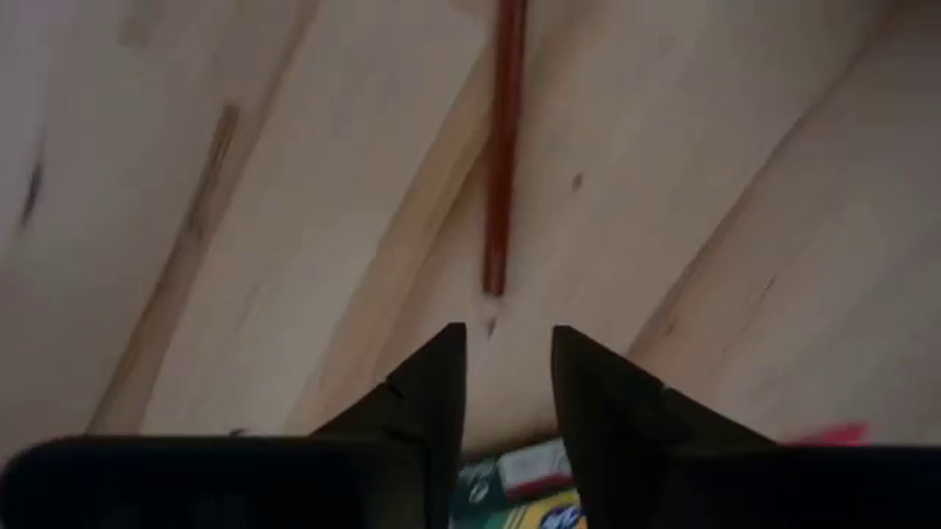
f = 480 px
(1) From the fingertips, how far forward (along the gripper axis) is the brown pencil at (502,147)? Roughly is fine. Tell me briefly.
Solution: Looks like 2 inches.
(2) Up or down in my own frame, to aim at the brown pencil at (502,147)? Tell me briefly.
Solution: Direction: up.
